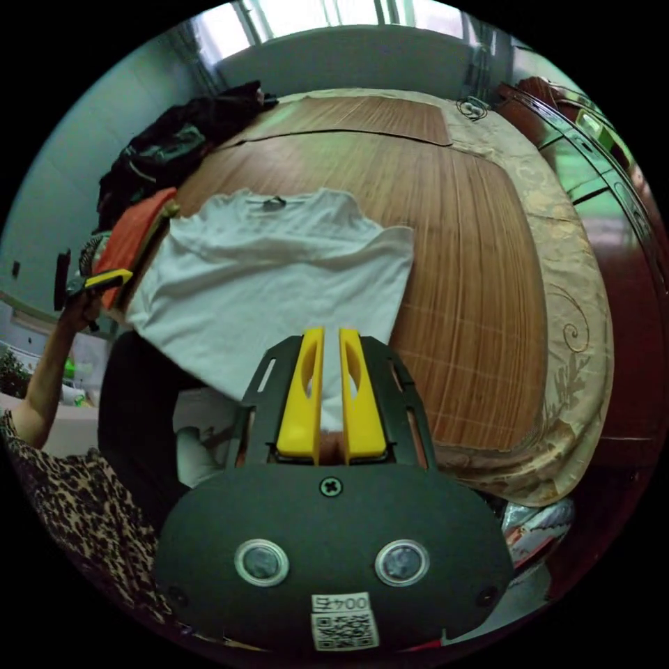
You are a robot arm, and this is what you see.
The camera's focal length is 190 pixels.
**Question:** Would the surface at <279, 417> be farther from the viewpoint than the surface at <391, 210>? Answer yes or no.
**Answer:** no

**Question:** Tell me the distance from the viewpoint to the surface at <422, 198>. Answer in a sentence.
**Answer:** It's about 31.0 centimetres away.

**Question:** Which is nearer to the camera, would you say: the surface at <192, 236> or the surface at <413, 267>? Answer in a sentence.
**Answer:** It looks like the surface at <413, 267> is nearer.

**Question:** Can you tell if the surface at <358, 305> is more than 70 centimetres away from the camera? Answer yes or no.
**Answer:** no

**Question:** Please determine how far apart the surface at <422, 198> and the surface at <413, 267> are. Tell me briefly.
**Answer:** 18.4 centimetres or so.

**Question:** Are the camera and the surface at <182, 468> less than 16 centimetres apart? Answer yes or no.
**Answer:** no

